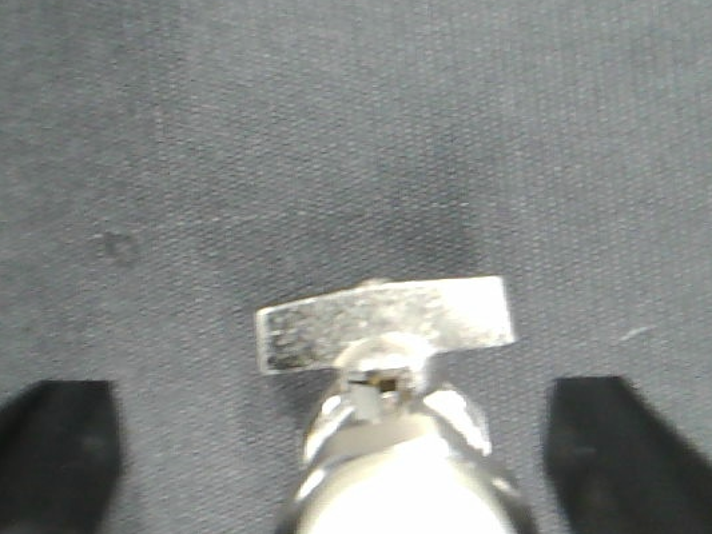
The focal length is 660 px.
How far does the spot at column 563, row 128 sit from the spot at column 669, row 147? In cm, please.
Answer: Roughly 2.5cm in a straight line.
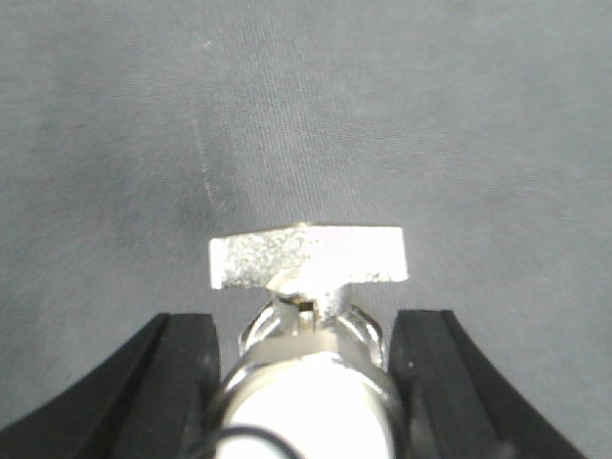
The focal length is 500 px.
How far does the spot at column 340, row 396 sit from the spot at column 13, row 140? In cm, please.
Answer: Roughly 27.1cm in a straight line.
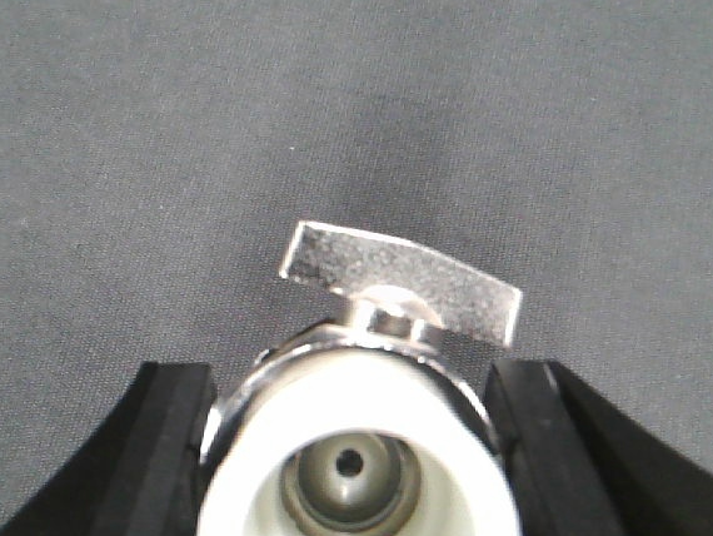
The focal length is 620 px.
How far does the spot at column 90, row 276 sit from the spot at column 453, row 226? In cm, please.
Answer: Roughly 18.6cm in a straight line.
